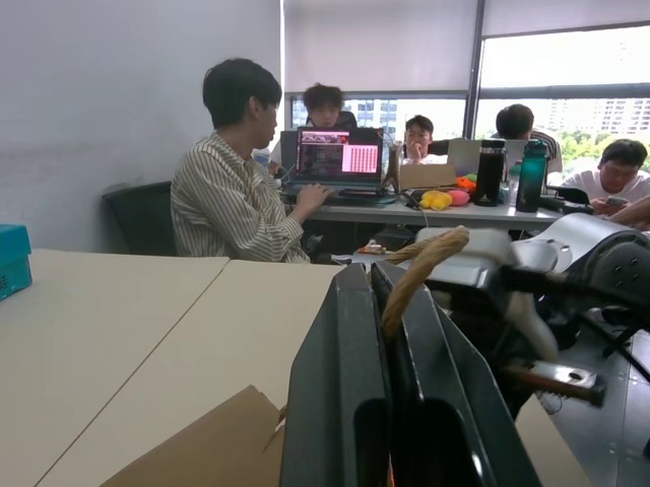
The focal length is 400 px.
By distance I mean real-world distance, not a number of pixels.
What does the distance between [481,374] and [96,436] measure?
0.40 meters

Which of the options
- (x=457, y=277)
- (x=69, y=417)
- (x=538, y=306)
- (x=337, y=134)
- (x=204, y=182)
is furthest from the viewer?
(x=337, y=134)

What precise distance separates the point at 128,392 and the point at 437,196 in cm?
100.1

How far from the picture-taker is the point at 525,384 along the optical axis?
0.659 feet

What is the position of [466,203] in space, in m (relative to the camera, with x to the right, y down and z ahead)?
(0.451, -0.135, 1.272)

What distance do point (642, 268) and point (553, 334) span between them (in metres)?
0.08

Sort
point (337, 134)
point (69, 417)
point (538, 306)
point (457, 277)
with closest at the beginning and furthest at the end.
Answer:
point (457, 277), point (538, 306), point (69, 417), point (337, 134)

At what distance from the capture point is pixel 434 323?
69 mm

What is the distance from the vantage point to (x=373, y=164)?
1.35m

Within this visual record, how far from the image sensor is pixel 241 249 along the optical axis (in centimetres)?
99.2

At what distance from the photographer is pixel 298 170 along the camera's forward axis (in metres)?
1.43

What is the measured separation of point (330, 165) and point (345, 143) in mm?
93

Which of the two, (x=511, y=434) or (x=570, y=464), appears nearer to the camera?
(x=511, y=434)

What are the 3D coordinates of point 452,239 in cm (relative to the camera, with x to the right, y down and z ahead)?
(2.5, -0.1, 8.0)

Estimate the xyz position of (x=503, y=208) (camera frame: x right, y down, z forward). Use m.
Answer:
(0.543, -0.114, 1.216)

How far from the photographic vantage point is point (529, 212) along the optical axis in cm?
117.7

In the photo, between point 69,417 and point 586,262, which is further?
point 69,417

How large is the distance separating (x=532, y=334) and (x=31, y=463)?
39.2 cm

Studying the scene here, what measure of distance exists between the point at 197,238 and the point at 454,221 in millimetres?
713

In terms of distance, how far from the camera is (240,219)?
3.198ft

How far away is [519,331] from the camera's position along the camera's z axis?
21.0cm

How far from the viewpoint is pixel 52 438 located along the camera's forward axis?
351 millimetres

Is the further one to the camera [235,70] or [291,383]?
[235,70]
